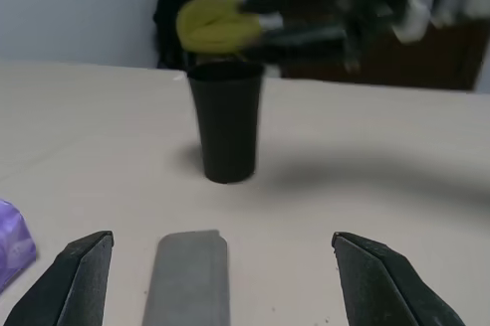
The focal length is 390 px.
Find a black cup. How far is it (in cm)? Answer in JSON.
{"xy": [225, 120], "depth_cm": 38.6}
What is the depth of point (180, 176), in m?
0.460
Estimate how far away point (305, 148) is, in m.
0.487
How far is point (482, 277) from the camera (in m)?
0.289
